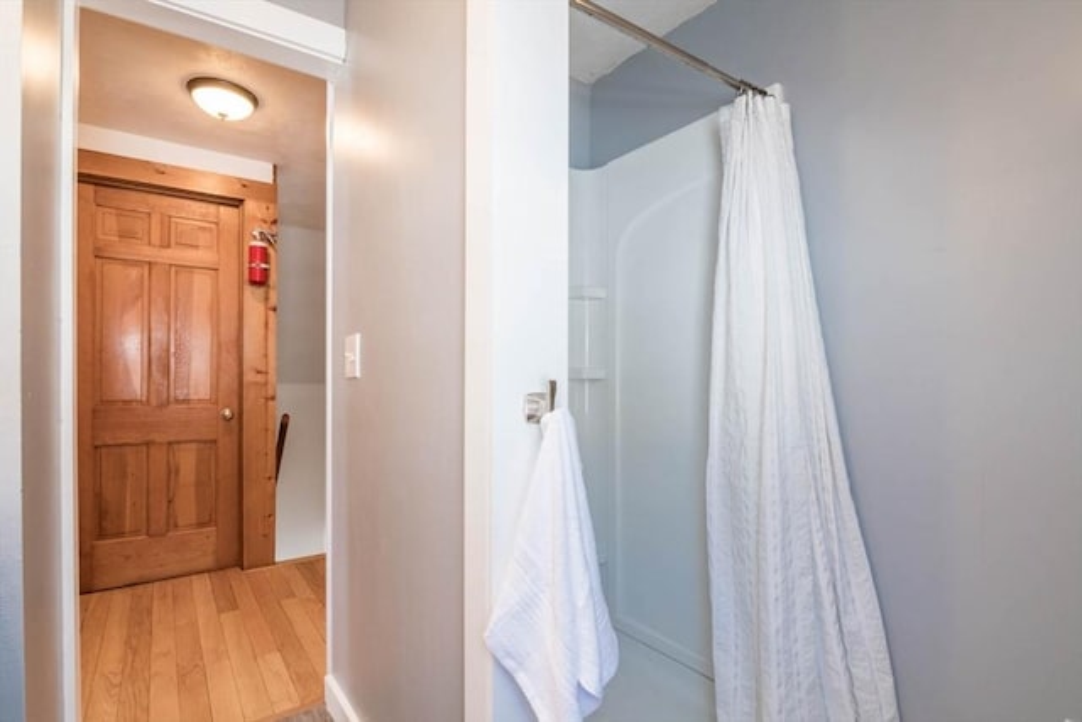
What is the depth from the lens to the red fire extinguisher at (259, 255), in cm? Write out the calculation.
Edge pixels: (261, 231), (256, 286)
True size across the line of sight: about 30.8 cm
Size in the image = sqrt((261 - 256)^2 + (286 - 231)^2) = 55 px
Focal length: about 500 px
Distance = focal length * true size / size in the image = 500 * 30.8 / 55 = 280.0 cm
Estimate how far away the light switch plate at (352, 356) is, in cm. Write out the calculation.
Edge pixels: (352, 333), (352, 378)
True size across the line of sight: about 13.1 cm
Size in the image = 378 - 333 = 45 px
Distance = focal length * true size / size in the image = 500 * 13.1 / 45 = 145.6 cm
